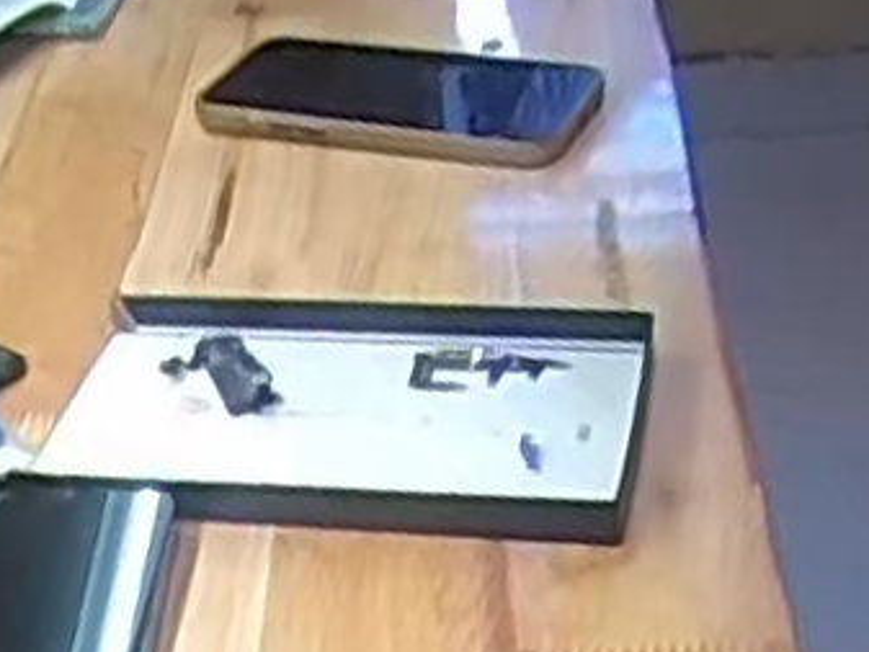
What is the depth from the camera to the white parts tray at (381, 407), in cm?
58.9
